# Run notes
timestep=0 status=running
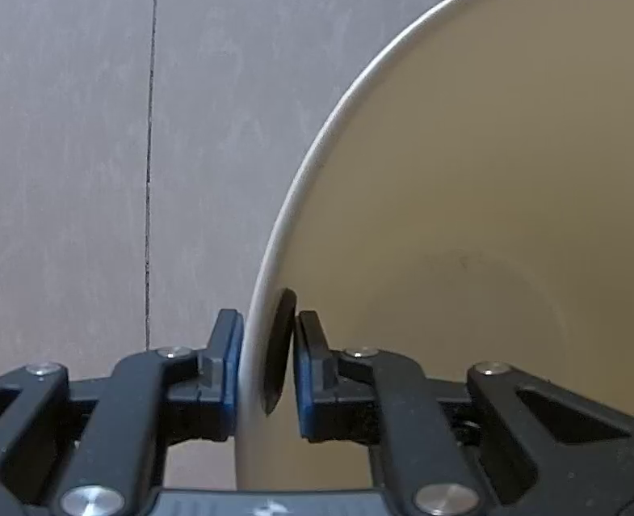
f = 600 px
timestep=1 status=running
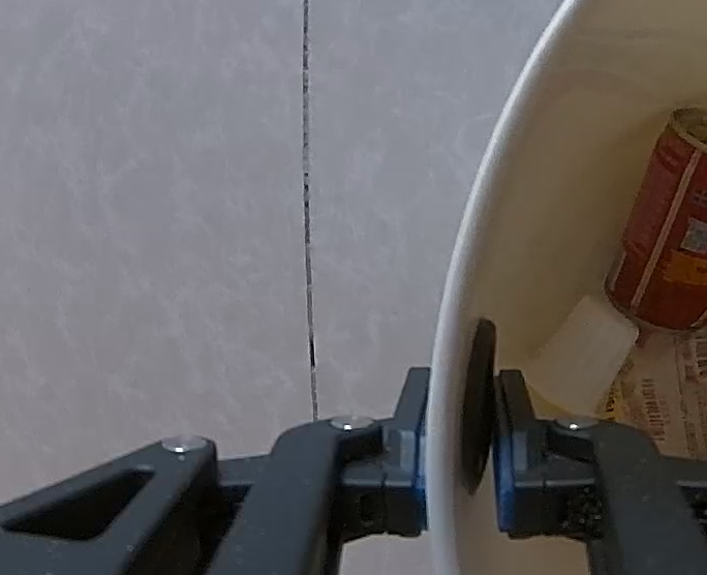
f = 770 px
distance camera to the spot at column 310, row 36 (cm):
38.1
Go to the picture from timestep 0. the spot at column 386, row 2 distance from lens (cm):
42.9
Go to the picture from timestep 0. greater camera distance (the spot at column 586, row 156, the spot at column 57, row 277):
spot at column 57, row 277
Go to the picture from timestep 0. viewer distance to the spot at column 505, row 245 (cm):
23.2
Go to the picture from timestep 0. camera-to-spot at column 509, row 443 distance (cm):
8.2
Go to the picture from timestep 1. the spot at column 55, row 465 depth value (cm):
40.3
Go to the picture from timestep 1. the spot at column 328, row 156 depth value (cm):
37.9
